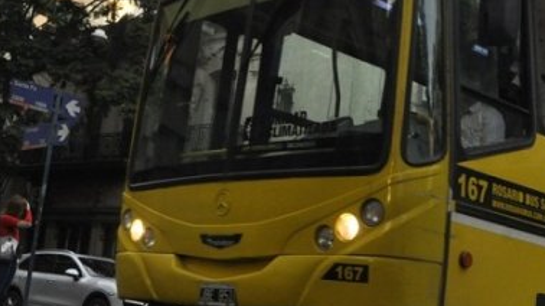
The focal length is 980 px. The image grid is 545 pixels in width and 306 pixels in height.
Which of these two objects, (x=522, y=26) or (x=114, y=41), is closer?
(x=522, y=26)

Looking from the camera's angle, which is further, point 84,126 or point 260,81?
point 84,126

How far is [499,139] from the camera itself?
20.5ft

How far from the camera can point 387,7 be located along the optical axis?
19.8ft

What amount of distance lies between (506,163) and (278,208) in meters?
1.48

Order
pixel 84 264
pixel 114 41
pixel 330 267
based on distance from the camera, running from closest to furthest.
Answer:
pixel 330 267 < pixel 84 264 < pixel 114 41

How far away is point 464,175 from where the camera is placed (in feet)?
19.4

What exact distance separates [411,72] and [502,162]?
0.89m

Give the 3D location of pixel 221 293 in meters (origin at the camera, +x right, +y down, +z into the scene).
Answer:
(-0.32, 0.88, 6.20)

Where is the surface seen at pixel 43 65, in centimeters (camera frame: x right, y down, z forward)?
(-665, -254, 2845)

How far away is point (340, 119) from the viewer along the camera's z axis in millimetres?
6007

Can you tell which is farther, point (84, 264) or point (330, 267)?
point (84, 264)

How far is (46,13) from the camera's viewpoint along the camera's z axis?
29063 millimetres

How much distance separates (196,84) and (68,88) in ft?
74.4

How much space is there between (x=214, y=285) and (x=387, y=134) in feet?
4.92

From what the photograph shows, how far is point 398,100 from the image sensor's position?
5.78 m

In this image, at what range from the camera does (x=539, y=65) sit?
6654mm

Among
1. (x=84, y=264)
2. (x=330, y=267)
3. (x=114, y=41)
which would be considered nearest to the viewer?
(x=330, y=267)

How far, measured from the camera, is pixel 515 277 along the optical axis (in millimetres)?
6160

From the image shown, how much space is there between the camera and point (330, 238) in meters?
5.83

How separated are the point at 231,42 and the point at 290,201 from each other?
138cm

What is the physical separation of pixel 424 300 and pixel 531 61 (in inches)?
77.3

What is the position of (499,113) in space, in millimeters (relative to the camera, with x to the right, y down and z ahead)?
(1460, -255, 6287)
